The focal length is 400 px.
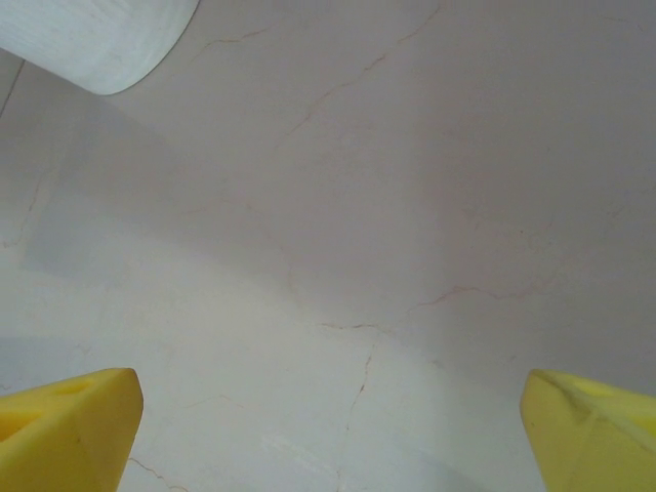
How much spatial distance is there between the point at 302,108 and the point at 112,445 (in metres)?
0.259

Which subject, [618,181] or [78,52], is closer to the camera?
[618,181]

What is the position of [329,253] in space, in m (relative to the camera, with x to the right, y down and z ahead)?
(0.002, 0.005, 0.256)

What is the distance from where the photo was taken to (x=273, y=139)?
304 millimetres

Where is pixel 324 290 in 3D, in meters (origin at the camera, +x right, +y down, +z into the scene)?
(-0.001, 0.028, 0.252)

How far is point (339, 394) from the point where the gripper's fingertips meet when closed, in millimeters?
146

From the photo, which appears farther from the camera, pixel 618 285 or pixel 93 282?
pixel 93 282

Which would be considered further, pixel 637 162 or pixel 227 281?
pixel 227 281

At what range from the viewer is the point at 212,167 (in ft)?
1.083

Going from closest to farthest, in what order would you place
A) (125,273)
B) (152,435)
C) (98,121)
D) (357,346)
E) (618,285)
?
(618,285), (357,346), (152,435), (125,273), (98,121)

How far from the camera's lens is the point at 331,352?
23.9cm

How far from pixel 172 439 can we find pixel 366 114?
263mm

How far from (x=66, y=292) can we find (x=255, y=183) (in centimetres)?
24.0

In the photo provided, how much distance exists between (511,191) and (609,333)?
81mm

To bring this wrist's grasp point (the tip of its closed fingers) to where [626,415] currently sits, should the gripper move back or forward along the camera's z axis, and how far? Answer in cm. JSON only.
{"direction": "back", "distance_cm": 2.5}

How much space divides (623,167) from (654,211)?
0.081 feet

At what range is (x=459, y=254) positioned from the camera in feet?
0.709

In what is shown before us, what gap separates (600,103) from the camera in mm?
200

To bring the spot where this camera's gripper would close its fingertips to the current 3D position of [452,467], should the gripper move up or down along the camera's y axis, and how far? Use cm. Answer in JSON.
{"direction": "down", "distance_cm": 7.4}

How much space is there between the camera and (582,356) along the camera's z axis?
0.587ft

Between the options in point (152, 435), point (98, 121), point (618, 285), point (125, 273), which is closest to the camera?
point (618, 285)

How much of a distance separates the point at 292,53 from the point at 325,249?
6.55 inches

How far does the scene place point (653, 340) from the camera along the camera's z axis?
0.168 meters

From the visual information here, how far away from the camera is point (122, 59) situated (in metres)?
0.389

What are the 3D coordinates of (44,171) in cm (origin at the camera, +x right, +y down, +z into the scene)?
(-33.7, -8.9, 47.7)

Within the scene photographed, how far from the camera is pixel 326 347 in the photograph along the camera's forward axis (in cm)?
24.2

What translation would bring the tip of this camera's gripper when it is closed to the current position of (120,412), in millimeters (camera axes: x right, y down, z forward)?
(-46, 2, -7)
